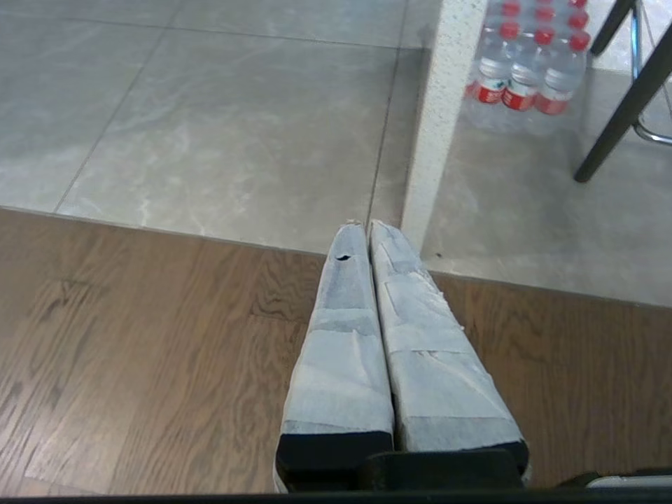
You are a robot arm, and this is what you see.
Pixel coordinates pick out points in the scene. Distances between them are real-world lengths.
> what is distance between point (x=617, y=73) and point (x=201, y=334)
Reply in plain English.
Just about 108.5 centimetres.
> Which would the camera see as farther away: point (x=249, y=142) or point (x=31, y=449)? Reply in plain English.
The more distant is point (x=249, y=142).
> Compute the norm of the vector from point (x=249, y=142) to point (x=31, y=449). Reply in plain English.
roughly 66.5 centimetres
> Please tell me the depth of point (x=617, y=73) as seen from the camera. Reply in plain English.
Looks like 107.7 centimetres.
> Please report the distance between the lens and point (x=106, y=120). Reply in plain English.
Estimated at 100.7 centimetres.
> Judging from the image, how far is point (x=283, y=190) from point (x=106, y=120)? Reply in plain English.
approx 45.6 centimetres
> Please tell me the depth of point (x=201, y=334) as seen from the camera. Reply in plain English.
Roughly 74.6 centimetres.
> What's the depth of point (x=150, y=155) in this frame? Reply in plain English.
I'd estimate 95.2 centimetres.
